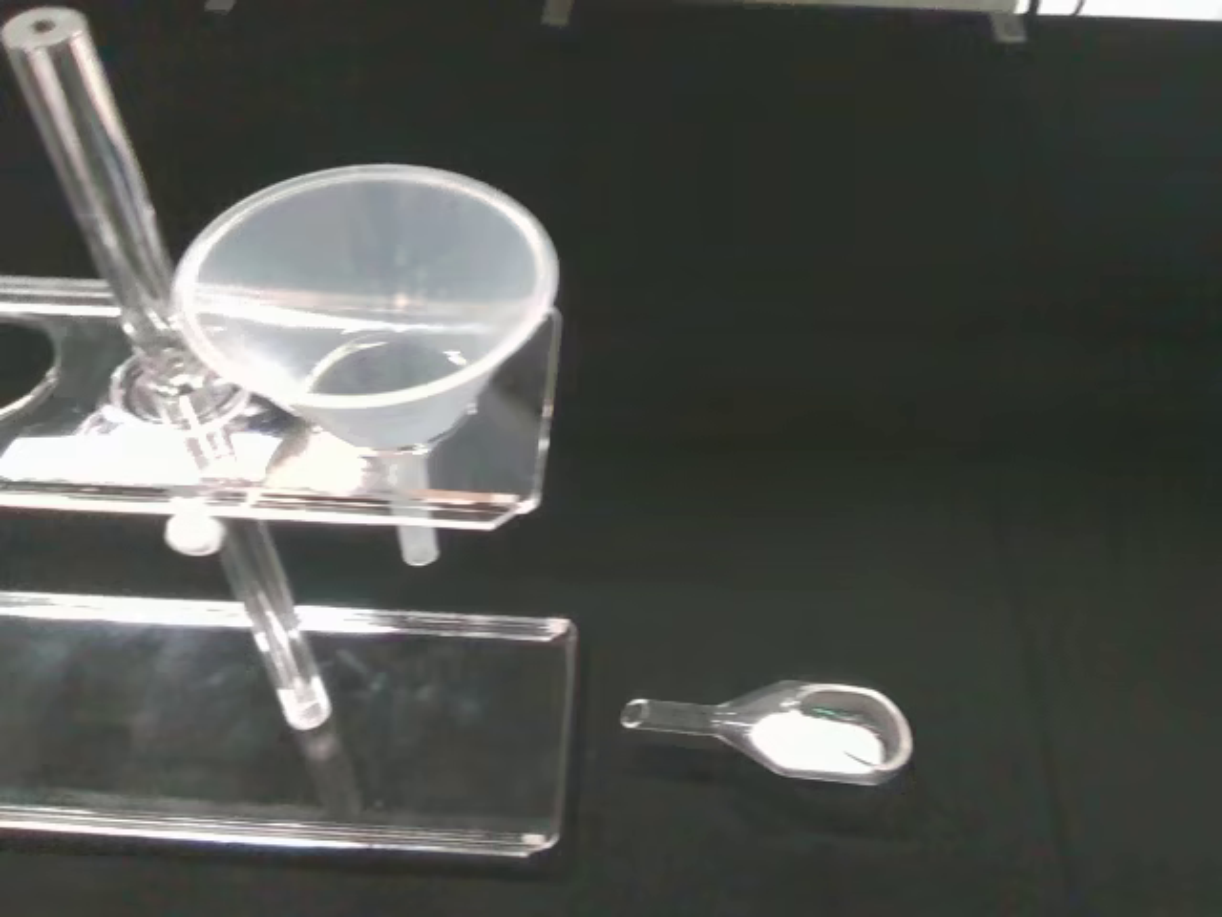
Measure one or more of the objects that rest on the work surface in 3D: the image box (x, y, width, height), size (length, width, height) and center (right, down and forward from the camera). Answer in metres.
1. clear plastic scoop: [621, 680, 292, 105]; [0.105, 0.029, 0.022]; [0.058, 0.104, 0.438] m

